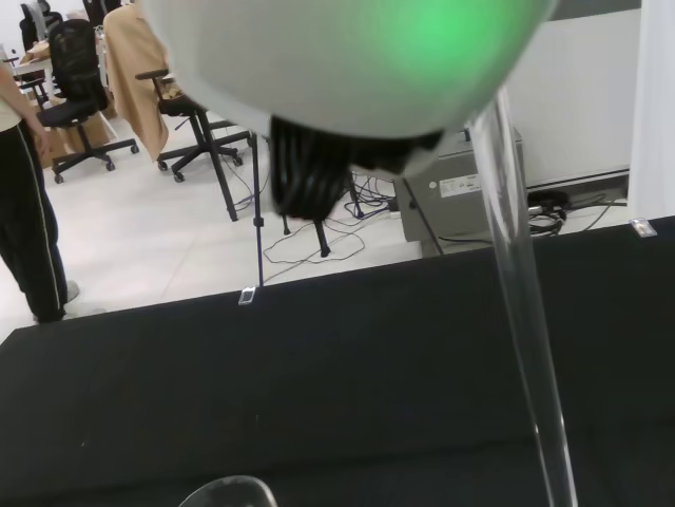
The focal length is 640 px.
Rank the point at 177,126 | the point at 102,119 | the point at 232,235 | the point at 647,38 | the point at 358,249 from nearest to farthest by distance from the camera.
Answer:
1. the point at 647,38
2. the point at 358,249
3. the point at 232,235
4. the point at 177,126
5. the point at 102,119

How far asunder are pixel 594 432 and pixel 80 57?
516.9cm

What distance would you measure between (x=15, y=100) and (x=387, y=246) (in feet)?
4.763

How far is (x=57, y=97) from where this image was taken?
5497 millimetres

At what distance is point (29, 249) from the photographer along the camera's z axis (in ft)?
7.662

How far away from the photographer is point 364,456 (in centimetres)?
54.7

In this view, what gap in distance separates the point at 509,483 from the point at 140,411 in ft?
1.257

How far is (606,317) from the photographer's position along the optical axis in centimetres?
65.0

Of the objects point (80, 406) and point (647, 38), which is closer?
point (80, 406)

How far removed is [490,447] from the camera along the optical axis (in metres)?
0.526

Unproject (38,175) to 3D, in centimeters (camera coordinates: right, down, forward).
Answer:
(-107.5, -28.0, 231.4)

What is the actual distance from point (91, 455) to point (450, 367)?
358 mm

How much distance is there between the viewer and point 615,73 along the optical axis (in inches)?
89.82

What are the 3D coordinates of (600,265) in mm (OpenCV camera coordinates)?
(295, 13, 737)

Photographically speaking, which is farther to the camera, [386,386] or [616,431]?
[386,386]

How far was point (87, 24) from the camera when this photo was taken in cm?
487.5

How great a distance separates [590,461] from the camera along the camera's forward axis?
49.3 cm

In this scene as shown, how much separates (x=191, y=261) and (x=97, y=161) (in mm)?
2592

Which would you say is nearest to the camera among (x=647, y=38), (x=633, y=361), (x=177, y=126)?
(x=633, y=361)

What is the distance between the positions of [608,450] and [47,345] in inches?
26.98

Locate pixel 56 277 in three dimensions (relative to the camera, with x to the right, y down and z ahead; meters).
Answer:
(-1.081, 0.086, 2.472)

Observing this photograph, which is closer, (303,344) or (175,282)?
(303,344)

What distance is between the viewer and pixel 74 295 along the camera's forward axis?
9.486ft
